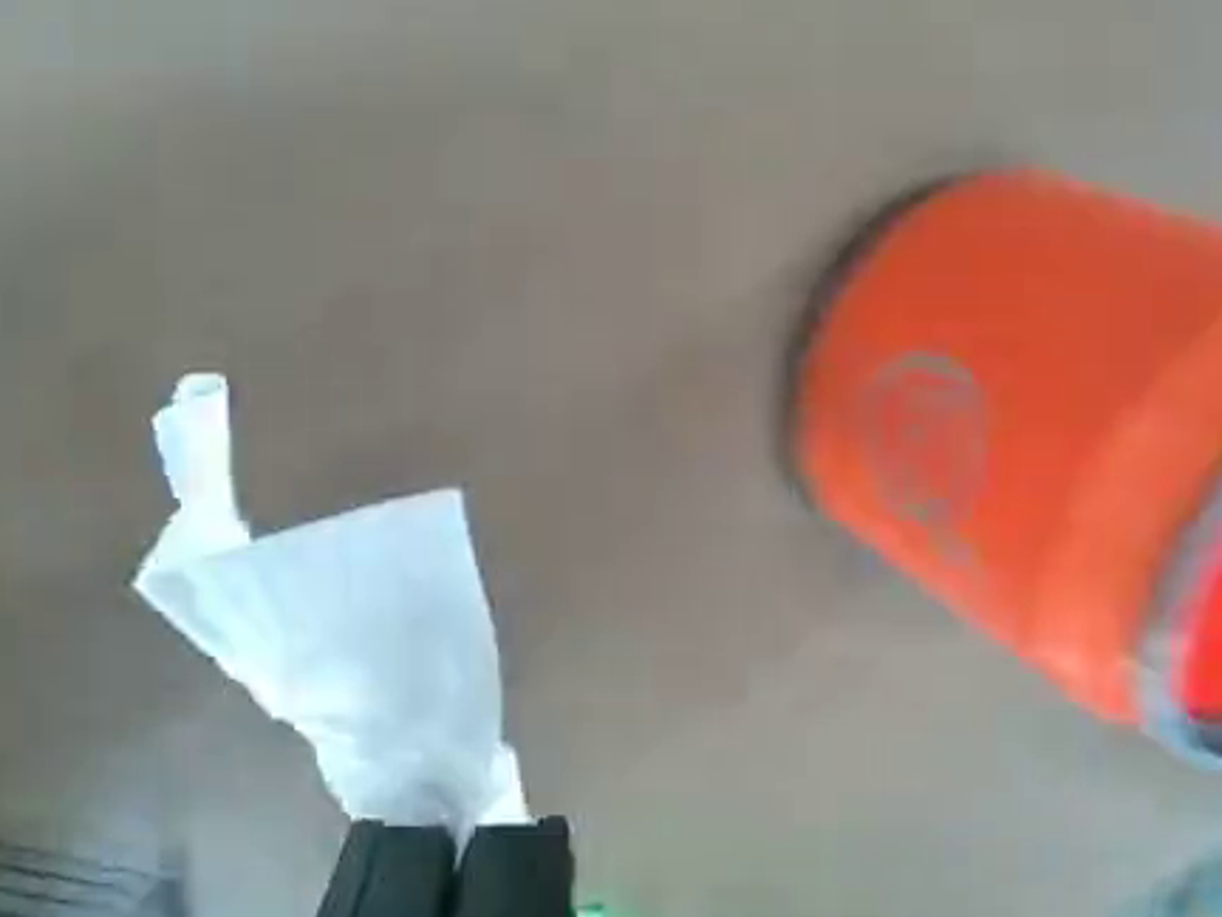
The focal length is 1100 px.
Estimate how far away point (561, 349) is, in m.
0.446
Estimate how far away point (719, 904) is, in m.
0.655
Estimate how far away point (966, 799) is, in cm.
69.4
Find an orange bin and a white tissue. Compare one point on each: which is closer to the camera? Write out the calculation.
Orange bin: pixel (1115, 420), depth ≈ 34.8 cm
White tissue: pixel (346, 621), depth ≈ 15.7 cm
Depths: 15.7 < 34.8
Closer: white tissue
